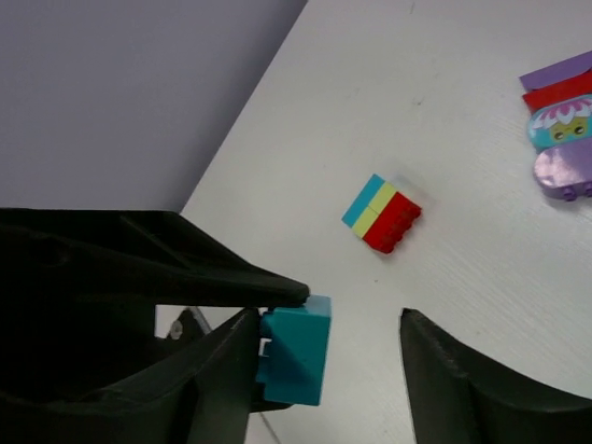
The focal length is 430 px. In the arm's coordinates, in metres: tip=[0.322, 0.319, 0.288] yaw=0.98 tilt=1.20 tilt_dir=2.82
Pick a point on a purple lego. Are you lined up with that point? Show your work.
Purple lego: pixel (566, 69)
Spot straight below the gripper: (330, 316)
Gap right in the picture: about 0.073 m
Gap up in the picture: about 0.230 m
Picture right, in the arm's axes = (cos(yaw), sin(yaw)) = (cos(0.98), sin(0.98)) = (0.557, 0.830)
Picture up, in the arm's axes = (-sin(yaw), cos(yaw)) = (-0.830, 0.557)
Move = gap right * picture right + gap up * picture up = 0.073 * (0.557, 0.830) + 0.230 * (-0.830, 0.557) = (-0.150, 0.189) m
Goal = tip + move = (0.322, 0.319) + (-0.150, 0.189) = (0.172, 0.508) m
Length of the move = sqrt((-0.150)^2 + 0.189^2) = 0.241 m
Lined up (within 0.02 m)? 0.241 >= 0.02, so no
